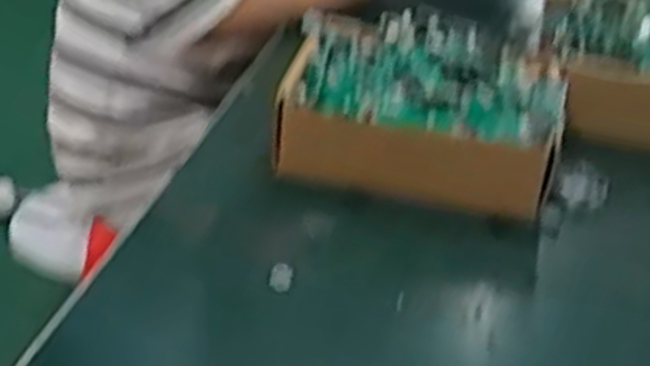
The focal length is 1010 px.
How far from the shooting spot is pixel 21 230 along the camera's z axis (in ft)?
5.60

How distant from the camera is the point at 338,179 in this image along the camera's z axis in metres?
0.61

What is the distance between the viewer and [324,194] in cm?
60.5

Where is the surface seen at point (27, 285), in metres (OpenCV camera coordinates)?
(-0.490, 0.168, 1.663)

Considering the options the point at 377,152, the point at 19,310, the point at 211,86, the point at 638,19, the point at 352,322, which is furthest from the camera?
the point at 19,310

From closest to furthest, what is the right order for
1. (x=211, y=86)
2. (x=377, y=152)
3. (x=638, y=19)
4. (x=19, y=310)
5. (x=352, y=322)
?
1. (x=352, y=322)
2. (x=377, y=152)
3. (x=638, y=19)
4. (x=211, y=86)
5. (x=19, y=310)

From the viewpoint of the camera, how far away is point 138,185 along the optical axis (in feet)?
3.19

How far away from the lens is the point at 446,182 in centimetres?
59.4

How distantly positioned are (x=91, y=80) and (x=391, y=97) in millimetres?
460

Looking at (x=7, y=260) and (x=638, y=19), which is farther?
(x=7, y=260)

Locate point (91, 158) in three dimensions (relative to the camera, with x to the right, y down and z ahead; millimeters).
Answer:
(-228, -24, 990)

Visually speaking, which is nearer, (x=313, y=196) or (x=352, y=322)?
(x=352, y=322)

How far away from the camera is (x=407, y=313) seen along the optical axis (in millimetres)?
523

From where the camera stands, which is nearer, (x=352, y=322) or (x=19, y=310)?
(x=352, y=322)

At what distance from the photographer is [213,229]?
56.5cm

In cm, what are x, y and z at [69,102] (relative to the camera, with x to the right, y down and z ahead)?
(-24.9, -7.8, 98.8)

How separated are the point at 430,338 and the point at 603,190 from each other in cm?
18.1

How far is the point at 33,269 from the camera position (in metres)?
1.68

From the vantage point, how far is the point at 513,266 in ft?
1.83

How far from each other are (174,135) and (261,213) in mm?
368

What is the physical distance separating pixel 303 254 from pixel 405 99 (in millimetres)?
116

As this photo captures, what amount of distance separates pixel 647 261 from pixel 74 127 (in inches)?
23.40

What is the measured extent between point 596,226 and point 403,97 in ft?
0.47
